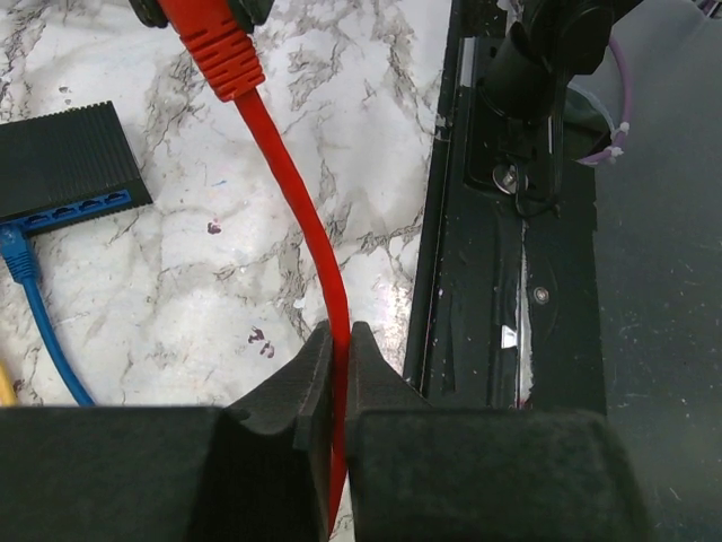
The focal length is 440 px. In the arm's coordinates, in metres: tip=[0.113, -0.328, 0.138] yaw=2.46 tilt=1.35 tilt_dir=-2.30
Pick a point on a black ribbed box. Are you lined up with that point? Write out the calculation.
Black ribbed box: at (69, 168)
Going straight down, the gripper lands at: (344, 332)
Gap right in the image ~ -0.155 m
Gap up in the image ~ 0.126 m
Image right, in the arm's axes = (cos(yaw), sin(yaw)) = (cos(2.46), sin(2.46)) = (-0.777, 0.630)
Image up, in the arm's axes = (-sin(yaw), cos(yaw)) = (-0.630, -0.777)
Move = gap right * image right + gap up * image up = -0.155 * (-0.777, 0.630) + 0.126 * (-0.630, -0.777) = (0.041, -0.196) m
Target = tip + move = (0.113, -0.328) + (0.041, -0.196) = (0.154, -0.524) m
Distance to move = sqrt(0.041**2 + (-0.196)**2) = 0.200 m
Lined up (within 0.02 m)? 0.200 >= 0.02, so no
